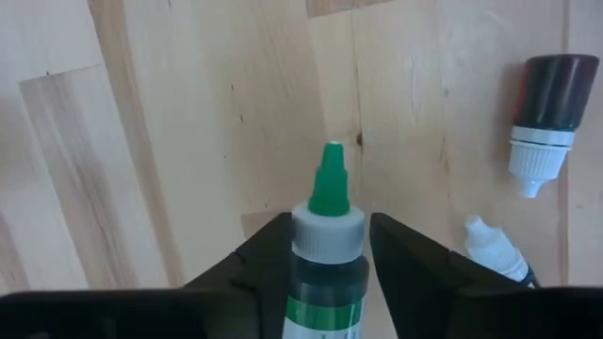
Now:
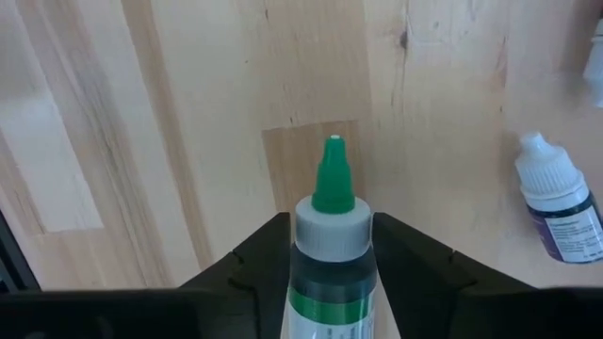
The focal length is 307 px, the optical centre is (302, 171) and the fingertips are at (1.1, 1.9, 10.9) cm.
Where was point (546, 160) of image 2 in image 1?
[489, 241]
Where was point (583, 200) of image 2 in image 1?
[524, 276]
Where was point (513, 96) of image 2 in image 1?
[457, 184]
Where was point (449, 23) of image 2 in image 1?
[396, 124]
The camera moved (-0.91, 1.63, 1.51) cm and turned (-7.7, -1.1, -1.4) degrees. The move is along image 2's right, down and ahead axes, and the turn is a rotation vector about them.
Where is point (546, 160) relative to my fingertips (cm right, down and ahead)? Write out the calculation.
In image 1: (489, 241)
Lens distortion: small
With the camera's turn undone = (489, 241) rotated by (7.7, 1.1, 1.4) degrees = (492, 204)
Disparity in x = 492 - 546 = -54 px
Pixels from centre = 492 - 302 = 190 px
Depth = (focal length * move right - pixels from centre * move ahead) / disparity = (307 * (-0.91) - 190 * 1.51) / (-54) = (-279.37 - 286.9) / (-54) = -566.27 / (-54) = 10.5 cm
Right of the camera ~ 8.5 cm
Down from the camera ~ -0.4 cm
Offset = (right, down, depth) - fingertips = (8.5, -0.4, 10.5) - (1.1, 1.9, 10.9) = (7.4, -2.3, -0.4) cm
Between the fingers? no
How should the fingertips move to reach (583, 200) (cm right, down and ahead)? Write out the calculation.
In image 1: (524, 276)
Lens distortion: small
With the camera's turn undone = (524, 276) rotated by (7.7, 1.1, 1.4) degrees = (523, 238)
Disparity in x = 523 - 583 = -60 px
Pixels from centre = 523 - 302 = 221 px
Depth = (focal length * move right - pixels from centre * move ahead) / disparity = (307 * (-0.91) - 221 * 1.51) / (-60) = (-279.37 - 333.71) / (-60) = -613.08 / (-60) = 10.2 cm
Right of the camera ~ 9.5 cm
Down from the camera ~ 1.0 cm
Offset = (right, down, depth) - fingertips = (9.5, 1.0, 10.2) - (1.1, 1.9, 10.9) = (8.4, -0.9, -0.7) cm
Between the fingers? no
